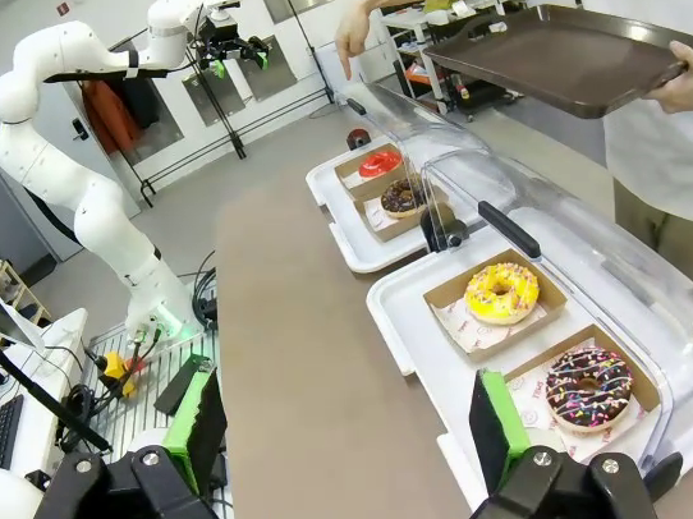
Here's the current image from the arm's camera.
How far away from the viewer does pixel (53,271) sit?
A. 3.77 meters
B. 2.39 meters
C. 5.92 meters
A
How far away from the viewer does pixel (660,269) sit?
A. 0.33 meters
B. 0.20 meters
A
How far away from the viewer does pixel (194,128) sit?
A. 2.07 meters
B. 7.57 meters
C. 14.49 meters
D. 3.95 meters
D
How far away from the viewer does pixel (248,46) sit?
A. 1.53 meters
B. 4.66 meters
C. 0.87 meters
D. 2.67 meters
C
How far away from the viewer does pixel (196,166) sit?
A. 4.11 meters
B. 1.47 meters
C. 2.07 meters
D. 2.92 meters
A
